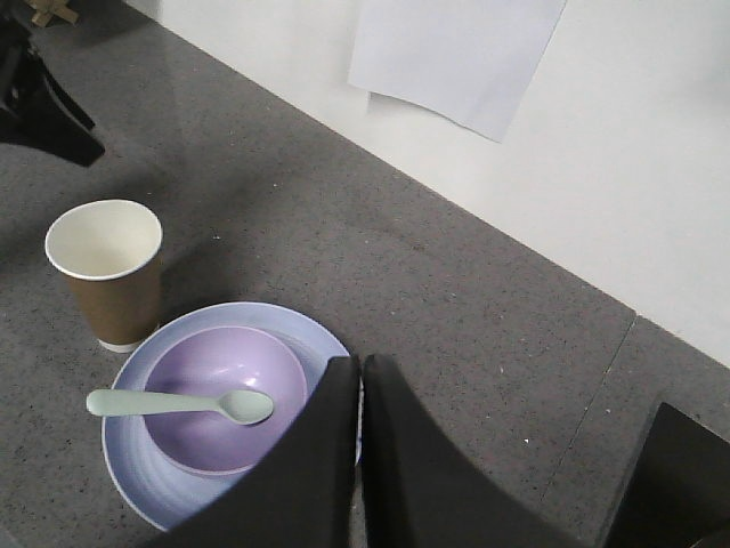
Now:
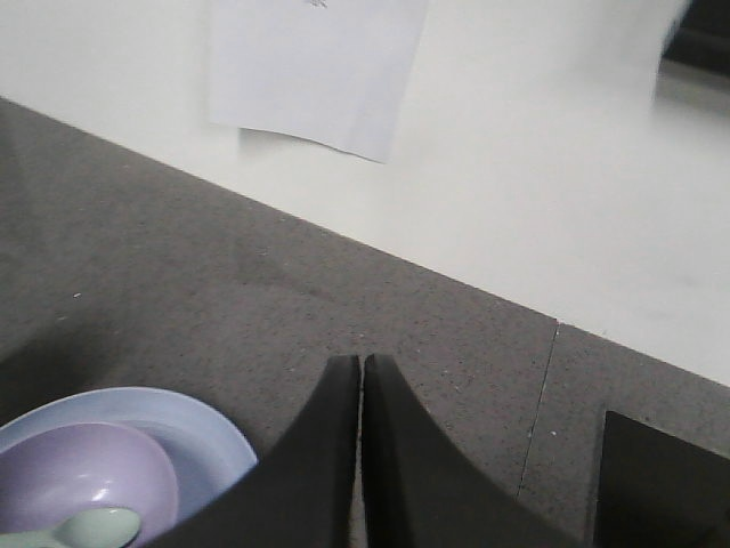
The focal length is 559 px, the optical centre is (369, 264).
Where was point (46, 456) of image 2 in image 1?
[211, 346]
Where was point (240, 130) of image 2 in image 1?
[371, 93]
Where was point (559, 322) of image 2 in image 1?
[637, 314]
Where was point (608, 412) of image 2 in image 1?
[663, 403]
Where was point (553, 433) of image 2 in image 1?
[608, 410]
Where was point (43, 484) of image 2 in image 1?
[206, 366]
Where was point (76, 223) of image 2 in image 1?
[228, 156]
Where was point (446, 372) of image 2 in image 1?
[523, 340]
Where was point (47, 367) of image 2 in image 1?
[205, 275]
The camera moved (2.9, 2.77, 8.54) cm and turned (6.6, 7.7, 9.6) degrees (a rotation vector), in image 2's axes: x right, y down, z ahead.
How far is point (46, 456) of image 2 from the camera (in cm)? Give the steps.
Same point in image 1: (211, 346)
Lens distortion: small
Corrected for the turn = (211, 346) rotated by (-6.6, -7.7, -9.6) degrees = (144, 453)
Parallax in x = 144 - 46 = 98 px
Pixels from centre = 144 - 369 = -225 px
Depth = (focal length * move right - pixels from centre * move ahead) / parallax = (559 * 2.9 - (-225) * 8.54) / 98 = (1621.1 - (-1921.5)) / 98 = 3542.6 / 98 = 36.1 cm
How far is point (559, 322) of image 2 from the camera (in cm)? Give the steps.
Same point in image 1: (637, 314)
Lens distortion: small
Corrected for the turn = (637, 314) rotated by (-6.6, -7.7, -9.6) degrees = (562, 337)
Parallax in y = 337 - 322 = 15 px
Pixels from centre = 337 - 264 = 73 px
Depth = (focal length * move down - pixels from centre * move ahead) / parallax = (559 * 2.77 - 73 * 8.54) / 15 = (1548.43 - 623.42) / 15 = 925.01 / 15 = 61.7 cm
